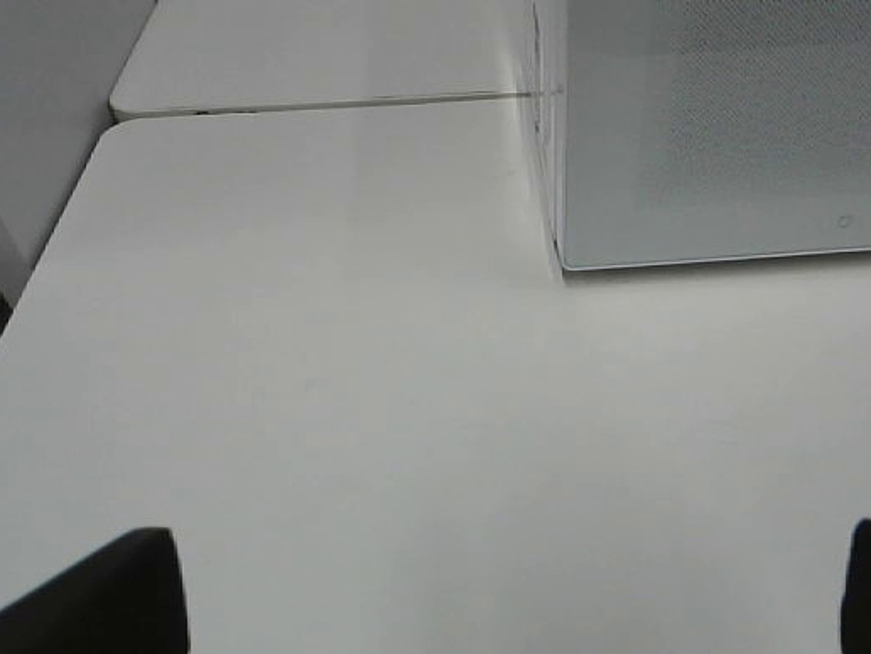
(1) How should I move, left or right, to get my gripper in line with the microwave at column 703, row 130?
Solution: right
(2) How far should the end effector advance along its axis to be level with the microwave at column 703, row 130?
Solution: 355 mm
